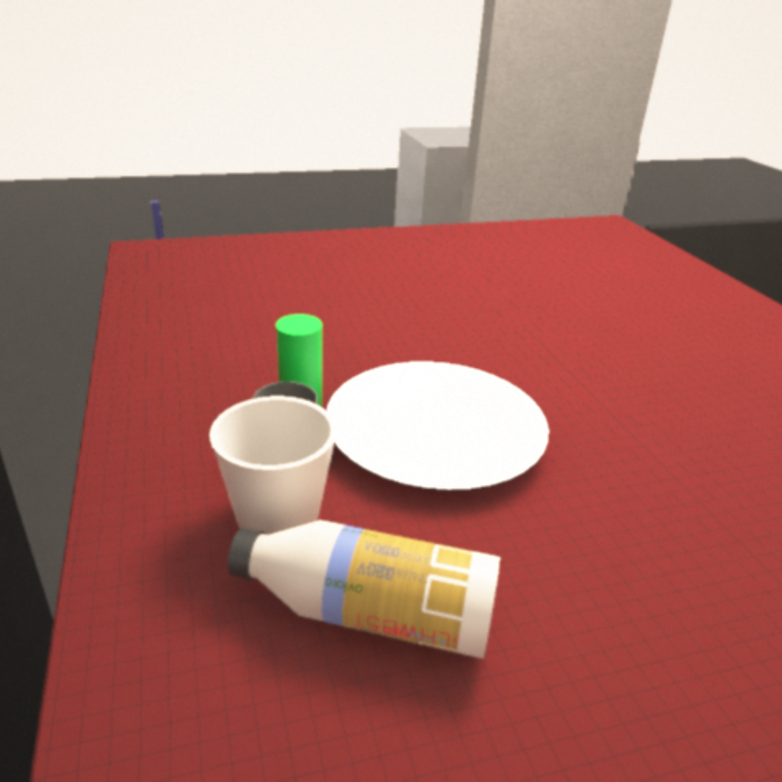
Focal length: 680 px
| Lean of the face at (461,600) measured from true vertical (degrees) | 48 |
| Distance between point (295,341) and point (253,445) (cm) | 10.9 |
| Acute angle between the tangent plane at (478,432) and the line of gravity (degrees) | 90 |
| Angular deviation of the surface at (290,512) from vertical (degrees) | 9 |
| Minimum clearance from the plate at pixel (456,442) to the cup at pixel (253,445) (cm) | 3.7 |
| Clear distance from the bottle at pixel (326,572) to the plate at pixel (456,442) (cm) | 7.9 |
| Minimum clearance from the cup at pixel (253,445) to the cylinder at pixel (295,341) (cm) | 8.7 |
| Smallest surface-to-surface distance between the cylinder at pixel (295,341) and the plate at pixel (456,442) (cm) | 1.3 |
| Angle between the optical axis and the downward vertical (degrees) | 58 |
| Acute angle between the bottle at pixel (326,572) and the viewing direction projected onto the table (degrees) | 79 |
